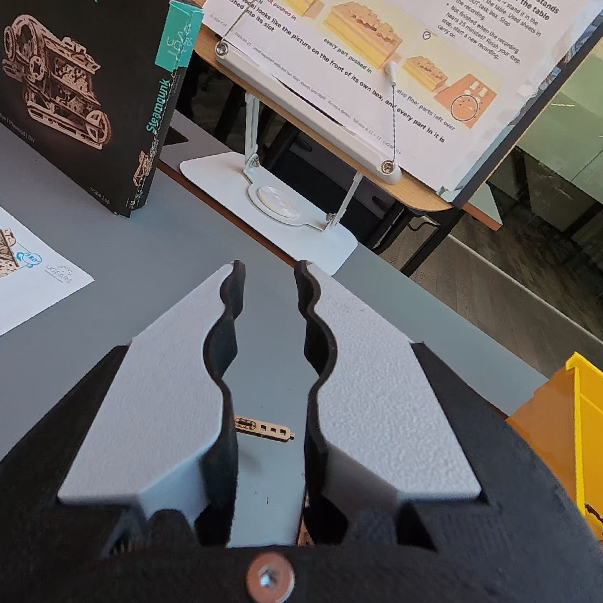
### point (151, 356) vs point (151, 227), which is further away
Point (151, 227)

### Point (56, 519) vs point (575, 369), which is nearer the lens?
Point (56, 519)

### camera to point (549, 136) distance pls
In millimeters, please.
Approx. 3539 mm

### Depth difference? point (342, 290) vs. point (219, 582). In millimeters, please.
Approx. 67 mm

